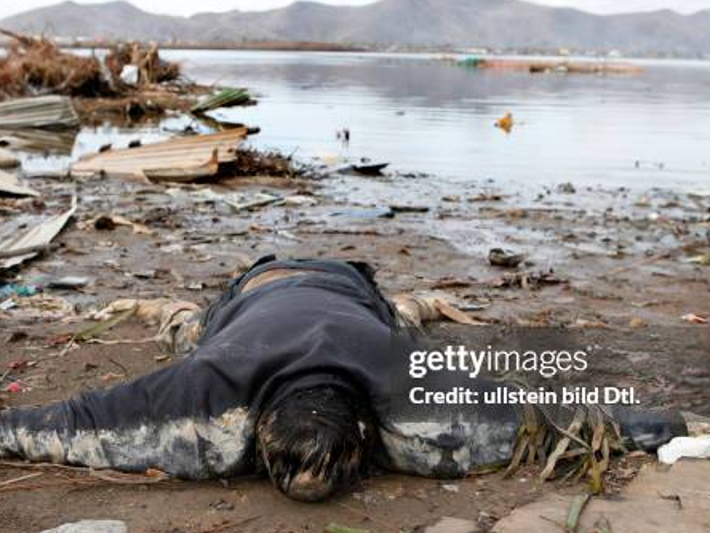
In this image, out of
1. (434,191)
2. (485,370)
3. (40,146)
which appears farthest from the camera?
(40,146)

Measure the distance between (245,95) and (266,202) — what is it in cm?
1195

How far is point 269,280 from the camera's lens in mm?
4527

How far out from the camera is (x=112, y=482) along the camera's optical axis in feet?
11.1

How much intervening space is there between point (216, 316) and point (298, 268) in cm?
47

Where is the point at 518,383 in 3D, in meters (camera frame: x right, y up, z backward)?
(0.67, -0.48, -3.90)

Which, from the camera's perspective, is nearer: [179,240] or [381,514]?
[381,514]

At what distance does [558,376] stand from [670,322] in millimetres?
1596

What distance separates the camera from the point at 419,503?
11.0ft

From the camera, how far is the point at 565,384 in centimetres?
467

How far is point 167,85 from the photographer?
97.3 feet

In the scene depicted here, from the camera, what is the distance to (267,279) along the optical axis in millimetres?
4597

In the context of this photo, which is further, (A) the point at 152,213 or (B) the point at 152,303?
(A) the point at 152,213

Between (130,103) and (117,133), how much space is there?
13.3 feet

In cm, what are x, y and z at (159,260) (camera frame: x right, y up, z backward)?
(-157, 5, -752)

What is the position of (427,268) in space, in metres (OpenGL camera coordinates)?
(0.57, -0.01, -7.55)

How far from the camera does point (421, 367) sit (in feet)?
11.8

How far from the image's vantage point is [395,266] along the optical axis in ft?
24.8

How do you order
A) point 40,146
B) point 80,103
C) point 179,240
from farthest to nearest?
point 80,103
point 40,146
point 179,240

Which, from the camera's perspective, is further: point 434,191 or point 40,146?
point 40,146

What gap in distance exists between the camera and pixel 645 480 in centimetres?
344

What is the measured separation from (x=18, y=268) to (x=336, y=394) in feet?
14.3

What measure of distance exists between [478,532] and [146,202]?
25.8ft
